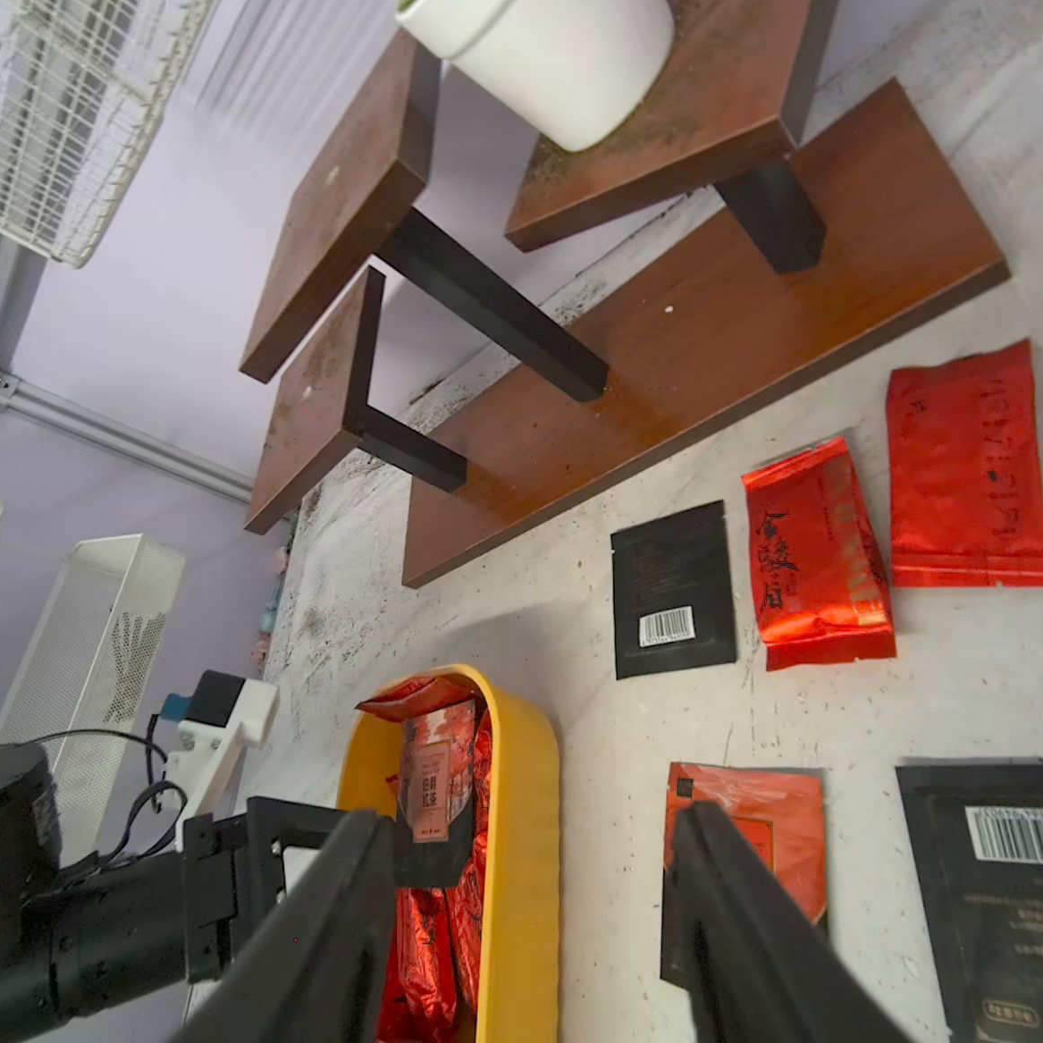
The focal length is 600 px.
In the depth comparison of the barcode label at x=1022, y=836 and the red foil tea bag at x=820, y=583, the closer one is the barcode label.
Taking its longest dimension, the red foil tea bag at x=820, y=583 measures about 10.2 centimetres.
